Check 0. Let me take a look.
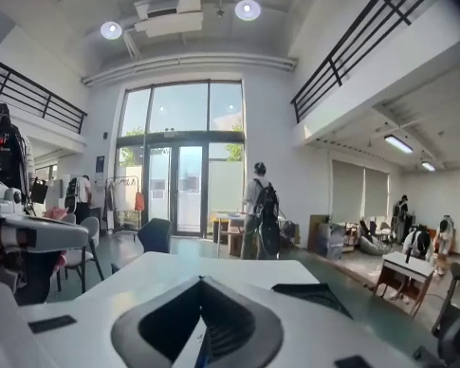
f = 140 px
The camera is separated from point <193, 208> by 11.4 feet.
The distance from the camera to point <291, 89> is 12.4 feet.
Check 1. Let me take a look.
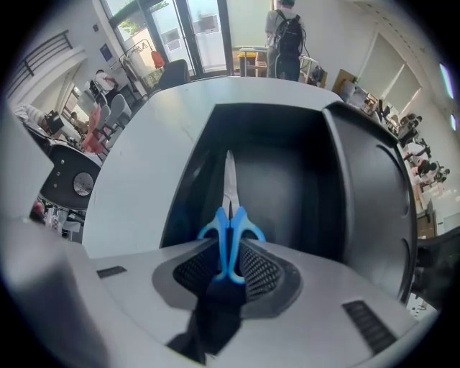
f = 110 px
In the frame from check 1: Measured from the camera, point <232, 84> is 1.0 feet away.
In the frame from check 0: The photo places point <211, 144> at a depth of 12.1 feet.
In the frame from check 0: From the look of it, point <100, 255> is 5.8 feet from the camera.
